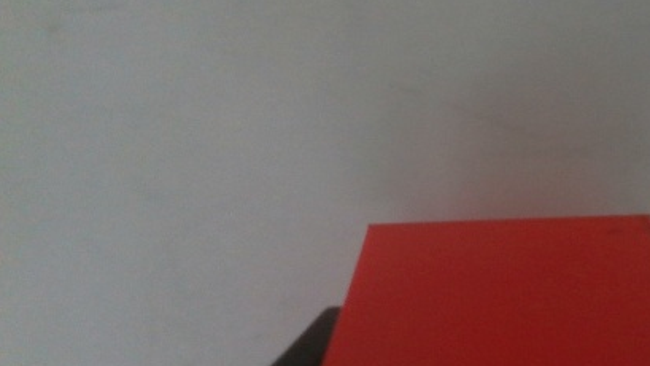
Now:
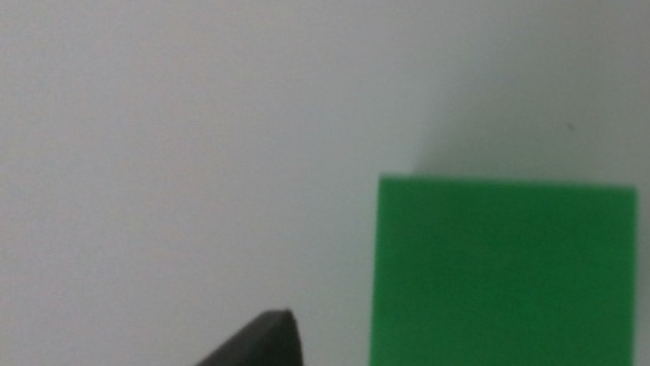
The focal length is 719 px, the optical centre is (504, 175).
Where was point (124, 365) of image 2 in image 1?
out of view
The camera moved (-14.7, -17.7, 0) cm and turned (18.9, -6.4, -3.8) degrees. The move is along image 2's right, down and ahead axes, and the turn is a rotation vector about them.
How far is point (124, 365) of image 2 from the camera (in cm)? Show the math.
In image 1: out of view, so can't triangulate
Depth by eye ≈ 17.9 cm
